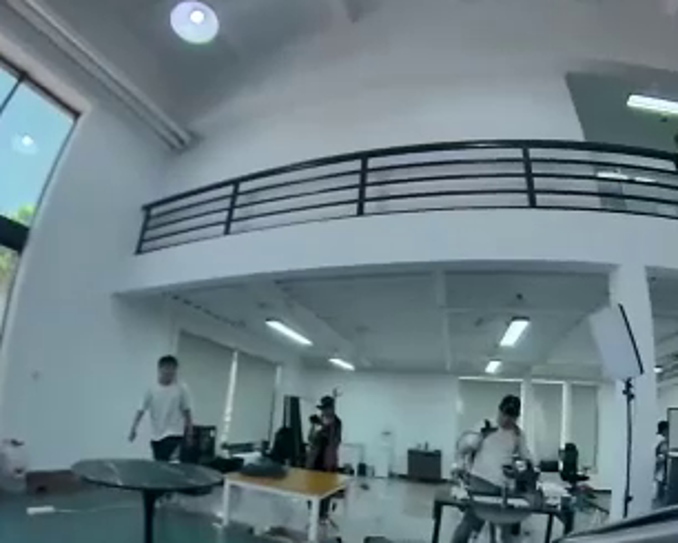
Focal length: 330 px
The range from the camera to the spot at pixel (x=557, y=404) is 4.86 m.
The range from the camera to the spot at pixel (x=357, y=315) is 4.52 m.
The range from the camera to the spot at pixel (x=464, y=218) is 2.59 m.
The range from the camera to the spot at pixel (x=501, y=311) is 3.57 m.
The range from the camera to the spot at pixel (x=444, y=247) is 2.54 m.
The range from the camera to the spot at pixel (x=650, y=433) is 1.49 m.
